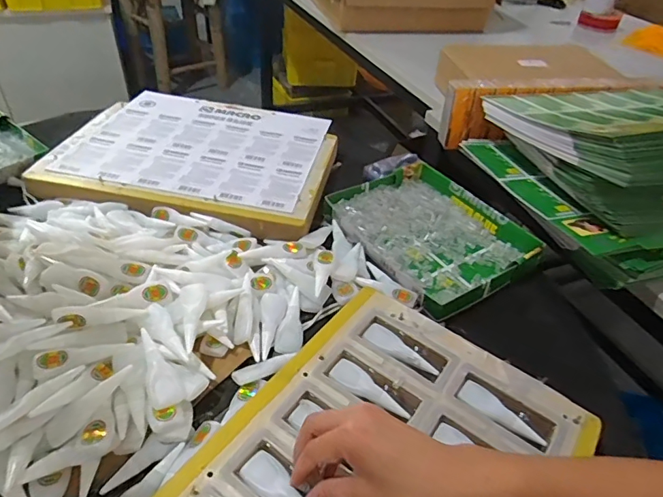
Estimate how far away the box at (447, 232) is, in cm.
70.5
